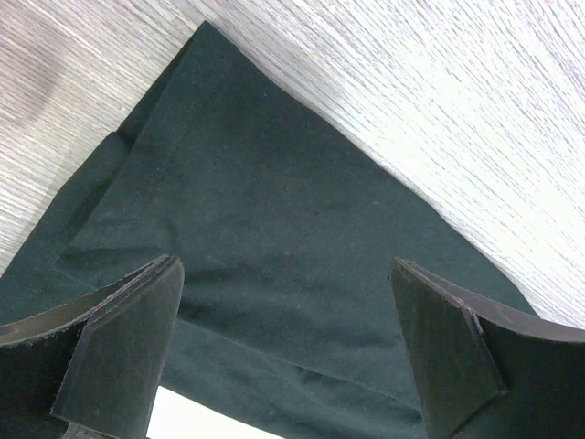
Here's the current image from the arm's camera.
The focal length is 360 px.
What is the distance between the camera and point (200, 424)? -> Maybe 28.5 centimetres.
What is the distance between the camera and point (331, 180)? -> Maybe 21.0 centimetres.
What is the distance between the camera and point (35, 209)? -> Maybe 18.9 centimetres.
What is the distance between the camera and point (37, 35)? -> Maybe 15.6 centimetres.
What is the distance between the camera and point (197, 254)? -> Maybe 21.2 centimetres.
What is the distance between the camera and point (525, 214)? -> Maybe 25.1 centimetres.
